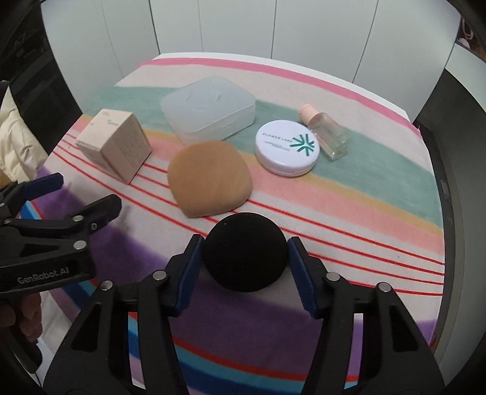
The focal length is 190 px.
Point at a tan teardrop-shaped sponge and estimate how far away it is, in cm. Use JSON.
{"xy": [210, 177], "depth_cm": 13.7}
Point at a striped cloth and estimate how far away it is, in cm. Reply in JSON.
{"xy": [365, 211], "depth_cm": 13.6}
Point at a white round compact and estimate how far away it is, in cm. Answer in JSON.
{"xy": [285, 147], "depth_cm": 14.8}
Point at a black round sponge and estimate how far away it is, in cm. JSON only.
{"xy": [245, 254], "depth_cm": 11.0}
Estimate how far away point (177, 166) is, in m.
0.142
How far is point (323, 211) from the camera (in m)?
0.137
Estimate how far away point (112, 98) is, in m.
0.226
